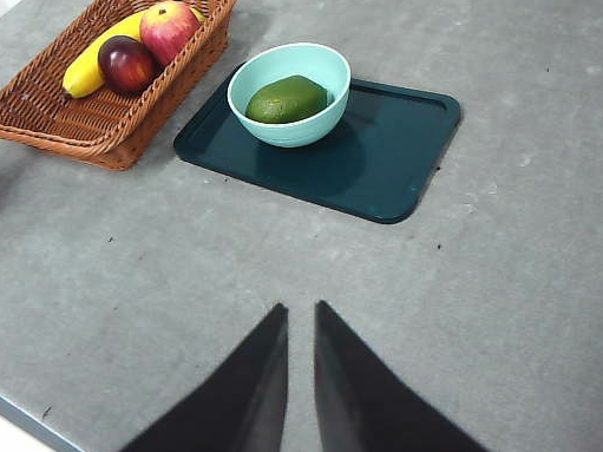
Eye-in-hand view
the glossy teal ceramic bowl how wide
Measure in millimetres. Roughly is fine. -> 117mm.
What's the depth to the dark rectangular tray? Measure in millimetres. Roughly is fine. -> 503mm.
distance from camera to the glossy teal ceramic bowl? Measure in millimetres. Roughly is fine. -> 490mm.
